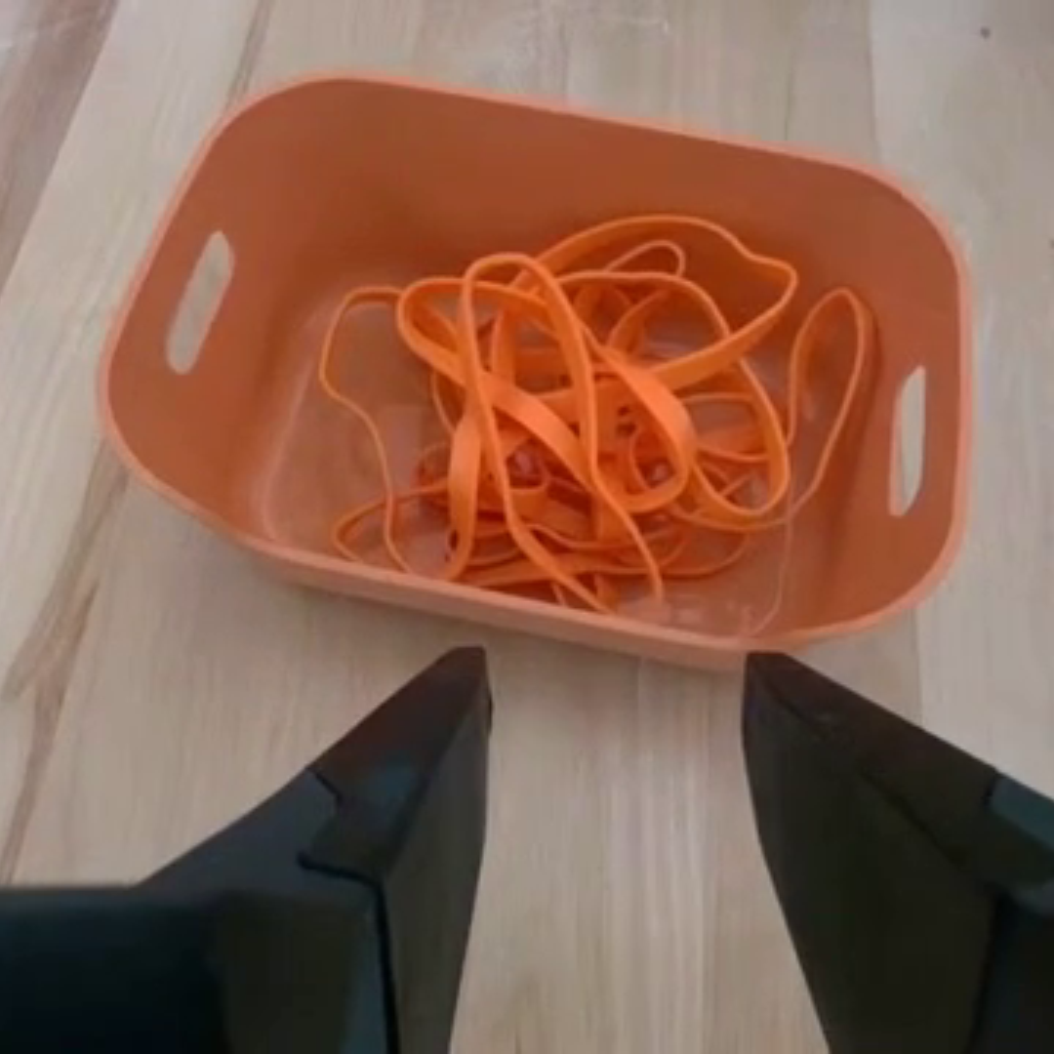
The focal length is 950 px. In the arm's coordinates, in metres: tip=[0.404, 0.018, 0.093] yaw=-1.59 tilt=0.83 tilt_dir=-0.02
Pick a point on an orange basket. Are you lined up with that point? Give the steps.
Orange basket: at (528, 382)
Spot straight below the gripper: (579, 839)
Error right in the picture ≈ -0.011 m
Error up in the picture ≈ 0.094 m
Picture right, in the arm's axes = (cos(yaw), sin(yaw)) = (cos(-1.59), sin(-1.59)) = (-0.019, -1.000)
Picture up, in the arm's axes = (-sin(yaw), cos(yaw)) = (1.000, -0.019)
Move = error right × picture right + error up × picture up = -0.011 × (-0.019, -1.000) + 0.094 × (1.000, -0.019) = (0.094, 0.009) m
Goal = tip + move = (0.404, 0.018) + (0.094, 0.009) = (0.498, 0.027) m
Distance to move = √(0.094² + 0.009²) = 0.094 m
Lined up (within 0.02 m)? 0.094 ≥ 0.02, so no
